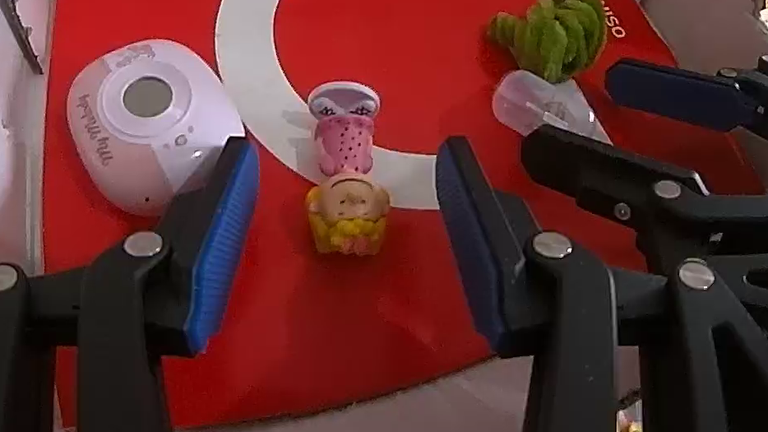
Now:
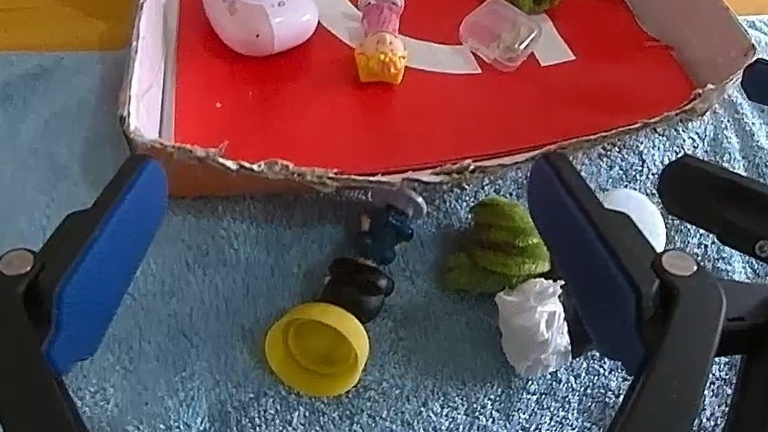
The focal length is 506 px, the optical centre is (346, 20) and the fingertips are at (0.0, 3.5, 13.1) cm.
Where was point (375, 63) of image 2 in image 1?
[340, 235]
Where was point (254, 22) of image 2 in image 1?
[140, 177]
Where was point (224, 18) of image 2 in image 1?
[97, 163]
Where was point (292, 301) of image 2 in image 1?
out of view
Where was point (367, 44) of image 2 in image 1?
[327, 198]
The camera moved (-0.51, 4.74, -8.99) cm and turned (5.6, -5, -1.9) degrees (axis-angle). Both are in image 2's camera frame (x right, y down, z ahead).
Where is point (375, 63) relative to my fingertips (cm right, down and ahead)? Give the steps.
In image 1: (340, 235)
Lens distortion: small
With the camera's turn undone = (340, 235) rotated by (-5.6, 5, 1.9) degrees = (377, 297)
Parallax in y = 297 - 63 = 234 px
Pixels from centre = 297 - 20 = 277 px
Depth = (focal length * move down - pixels from centre * move ahead) / parallax = (506 * 4.74 - 277 * (-8.99)) / 234 = (2398.44 - (-2490.23)) / 234 = 4888.67 / 234 = 20.9 cm
Right of the camera = (x - centre x) * depth / focal length = (375 - 346) * 20.9 / 506 = 1.2 cm
Down from the camera = (y - centre y) * depth / focal length = (63 - 20) * 20.9 / 506 = 1.8 cm
Offset = (right, down, depth) - fingertips = (1.2, 1.8, 20.9) - (0.0, 3.5, 13.1) = (1.2, -1.7, 7.8) cm
Is that point where the fingertips would close? no
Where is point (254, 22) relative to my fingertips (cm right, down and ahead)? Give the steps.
In image 1: (140, 177)
Lens distortion: large, but it mostly cancels out here
With the camera's turn undone = (140, 177) rotated by (-5.6, 5, 1.9) degrees = (178, 221)
Parallax in y = 221 - 22 = 199 px
Pixels from centre = 221 - 20 = 201 px
Depth = (focal length * move down - pixels from centre * move ahead) / parallax = (506 * 4.74 - 201 * (-8.99)) / 199 = (2398.44 - (-1806.99)) / 199 = 4205.43 / 199 = 21.1 cm
Right of the camera = (x - centre x) * depth / focal length = (254 - 346) * 21.1 / 506 = -3.8 cm
Down from the camera = (y - centre y) * depth / focal length = (22 - 20) * 21.1 / 506 = 0.1 cm
Offset = (right, down, depth) - fingertips = (-3.8, 0.1, 21.1) - (0.0, 3.5, 13.1) = (-3.8, -3.4, 8.0) cm
Is that point where the fingertips would close? no
